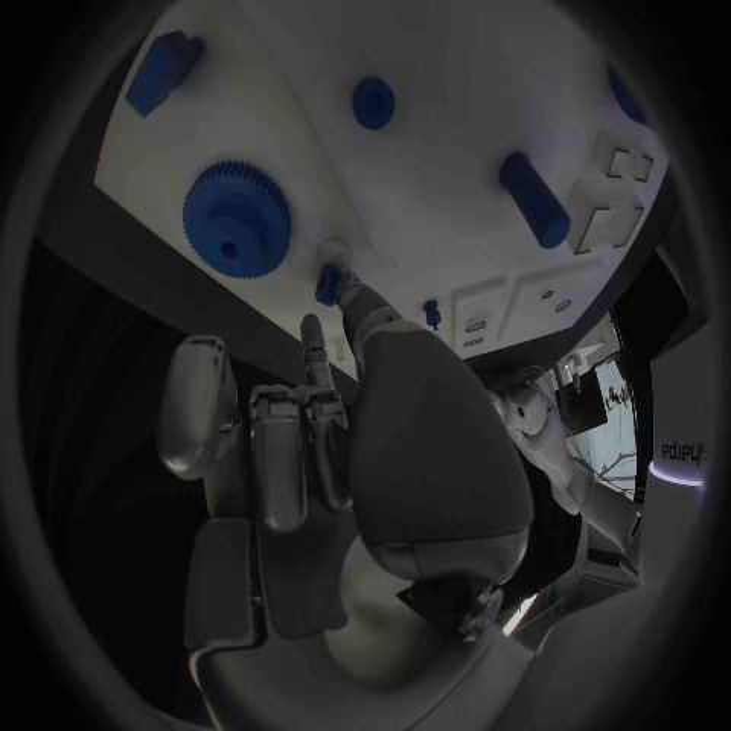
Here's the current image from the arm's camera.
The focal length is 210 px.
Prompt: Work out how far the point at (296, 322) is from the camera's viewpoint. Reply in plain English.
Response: The point at (296, 322) appears at a camera distance of 19.0 centimetres.

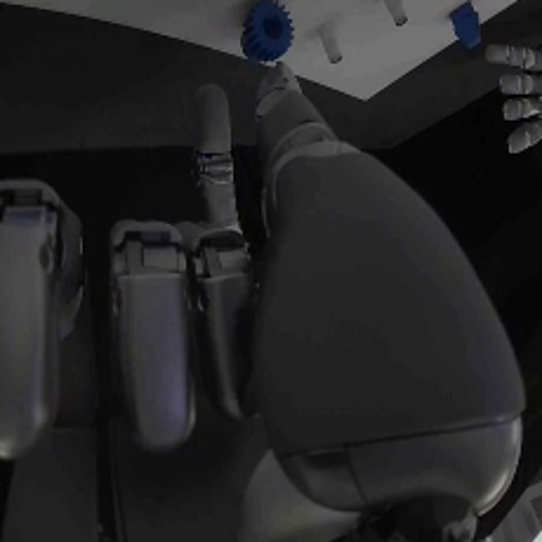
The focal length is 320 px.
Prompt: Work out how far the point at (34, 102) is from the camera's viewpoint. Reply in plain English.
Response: The point at (34, 102) appears at a camera distance of 12.2 centimetres.

